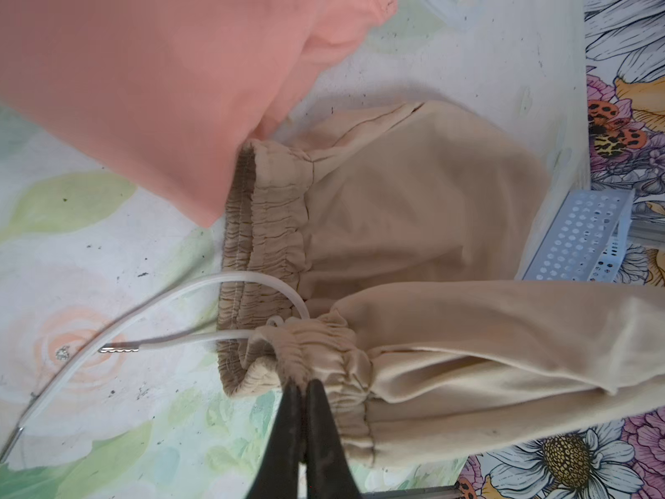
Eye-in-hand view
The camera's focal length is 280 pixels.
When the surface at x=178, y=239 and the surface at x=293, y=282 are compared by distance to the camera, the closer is the surface at x=178, y=239.
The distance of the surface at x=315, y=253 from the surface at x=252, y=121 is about 9.9cm.
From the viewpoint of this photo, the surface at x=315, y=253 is 21.3cm away.
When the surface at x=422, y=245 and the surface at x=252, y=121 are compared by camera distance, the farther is the surface at x=422, y=245.
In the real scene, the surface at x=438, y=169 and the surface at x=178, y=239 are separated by 24.8cm, point to point.
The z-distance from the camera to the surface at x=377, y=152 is 23.3cm.
